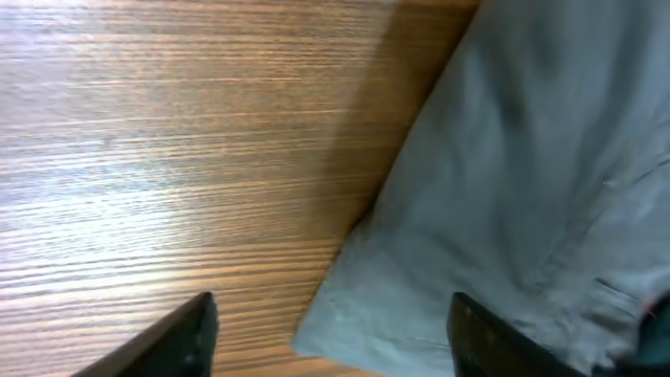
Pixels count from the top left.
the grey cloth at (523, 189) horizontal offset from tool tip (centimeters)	right by 11.4
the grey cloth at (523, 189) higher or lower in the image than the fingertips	higher
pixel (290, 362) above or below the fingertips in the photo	below
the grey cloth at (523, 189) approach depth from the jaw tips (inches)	4.4
